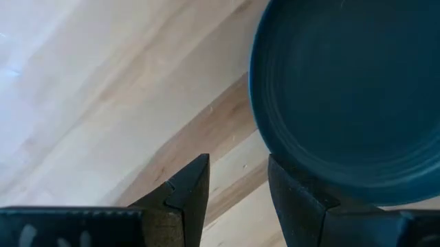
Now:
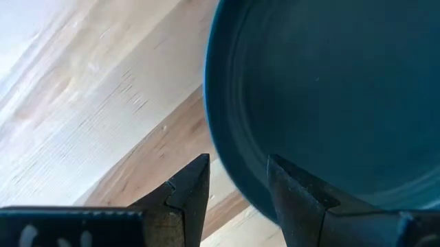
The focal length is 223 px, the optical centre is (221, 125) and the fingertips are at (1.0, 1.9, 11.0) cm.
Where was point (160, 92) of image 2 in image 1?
[210, 80]
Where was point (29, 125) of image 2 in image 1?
[108, 106]
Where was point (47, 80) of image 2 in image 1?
[127, 71]
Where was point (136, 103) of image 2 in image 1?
[191, 89]
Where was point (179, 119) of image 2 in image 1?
[223, 101]
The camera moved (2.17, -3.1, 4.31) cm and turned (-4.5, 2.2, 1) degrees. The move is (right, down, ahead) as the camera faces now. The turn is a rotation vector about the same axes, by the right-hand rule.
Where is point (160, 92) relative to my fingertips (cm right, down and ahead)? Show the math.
In image 1: (210, 80)
Lens distortion: small
Corrected for the turn = (210, 80) rotated by (4.5, -2.2, -1) degrees = (200, 62)
Disparity in x = 200 - 160 = 40 px
Pixels from centre = 200 - 221 = -21 px
Depth = (focal length · move right - pixels from centre · move ahead) / disparity = (223 · 2.17 - (-21) · 4.31) / 40 = (483.91 - (-90.51)) / 40 = 574.42 / 40 = 14.4 cm
Right of the camera = (x - centre x) · depth / focal length = (160 - 221) · 14.4 / 223 = -3.9 cm
Down from the camera = (y - centre y) · depth / focal length = (92 - 125) · 14.4 / 223 = -2.1 cm
Offset = (right, down, depth) - fingertips = (-3.9, -2.1, 14.4) - (1.0, 1.9, 11.0) = (-4.9, -4.0, 3.4) cm
Between the fingers? no
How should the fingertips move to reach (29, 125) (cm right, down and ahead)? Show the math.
In image 1: (108, 106)
Lens distortion: small
Corrected for the turn = (108, 106) rotated by (4.5, -2.2, -1) degrees = (95, 90)
Disparity in x = 95 - 29 = 66 px
Pixels from centre = 95 - 221 = -126 px
Depth = (focal length · move right - pixels from centre · move ahead) / disparity = (223 · 2.17 - (-126) · 4.31) / 66 = (483.91 - (-543.06)) / 66 = 1026.97 / 66 = 15.6 cm
Right of the camera ≈ -13.6 cm
Down from the camera ≈ 0.0 cm
Offset = (right, down, depth) - fingertips = (-13.6, 0.0, 15.6) - (1.0, 1.9, 11.0) = (-14.6, -1.9, 4.6) cm
Between the fingers? no
